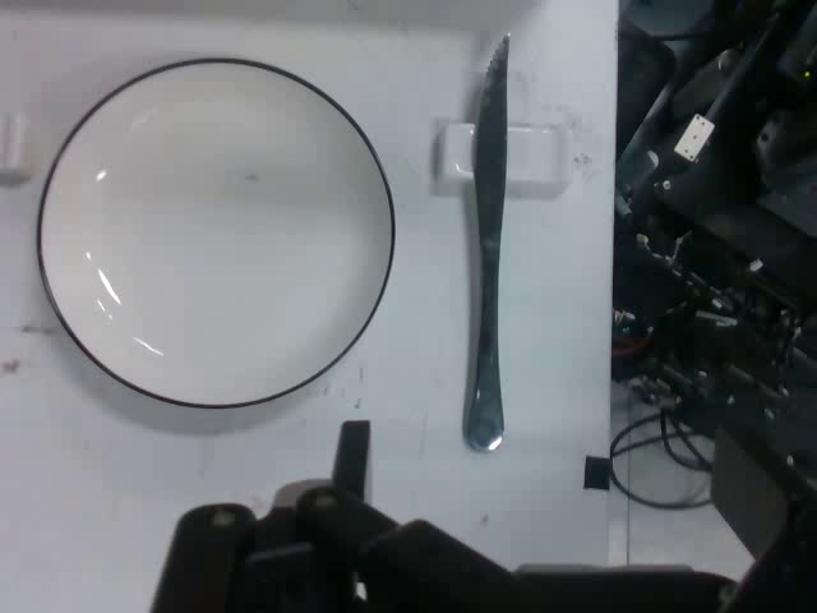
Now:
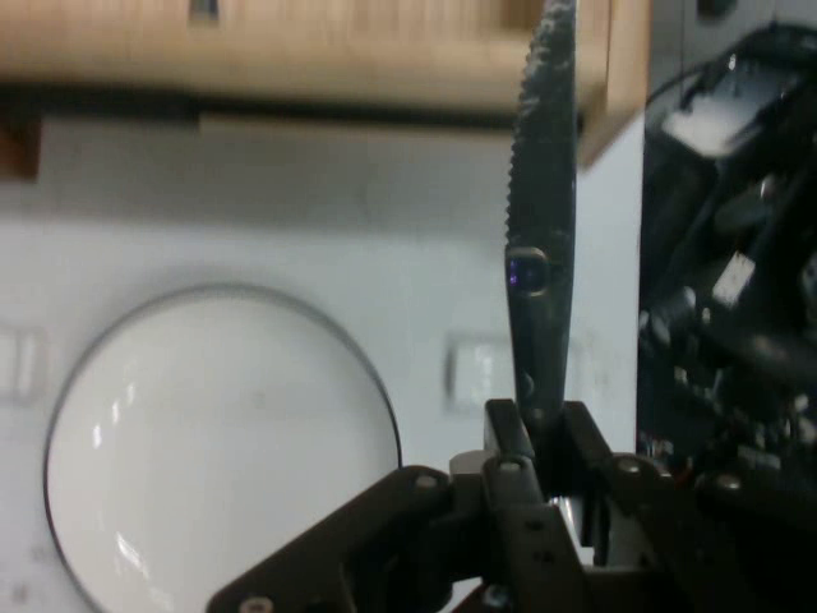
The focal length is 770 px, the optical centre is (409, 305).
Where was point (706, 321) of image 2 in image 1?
[667, 190]
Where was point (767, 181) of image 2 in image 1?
[724, 56]
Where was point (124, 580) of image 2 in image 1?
[123, 345]
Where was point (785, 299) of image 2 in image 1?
[741, 167]
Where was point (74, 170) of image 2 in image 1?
out of view
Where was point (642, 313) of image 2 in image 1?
hidden
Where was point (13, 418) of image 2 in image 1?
[3, 195]
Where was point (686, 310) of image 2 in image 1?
[649, 177]
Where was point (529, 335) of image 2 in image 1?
moved
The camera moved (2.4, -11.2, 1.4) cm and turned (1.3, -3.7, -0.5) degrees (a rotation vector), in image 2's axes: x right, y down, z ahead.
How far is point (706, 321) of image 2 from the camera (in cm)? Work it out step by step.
In image 1: (667, 190)
Lens distortion: small
Without the rotation = (667, 190) rotated by (-1.3, 3.7, 0.5) degrees = (724, 208)
Disparity in y = 208 - 321 = -113 px
Pixels from centre = 208 - 305 = -97 px
Depth = (focal length × move down - pixels from centre × move ahead) / disparity = (770 × (-11.2) - (-97) × 1.4) / (-113) = (-8624 - (-135.8)) / (-113) = -8488.2 / (-113) = 75.1 cm
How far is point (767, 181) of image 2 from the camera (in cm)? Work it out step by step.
In image 1: (724, 56)
Lens distortion: small
Without the rotation = (724, 56) rotated by (-1.3, 3.7, 0.5) degrees = (783, 71)
Disparity in y = 71 - 181 = -110 px
Pixels from centre = 71 - 305 = -234 px
Depth = (focal length × move down - pixels from centre × move ahead) / disparity = (770 × (-11.2) - (-234) × 1.4) / (-110) = (-8624 - (-327.6)) / (-110) = -8296.4 / (-110) = 75.4 cm
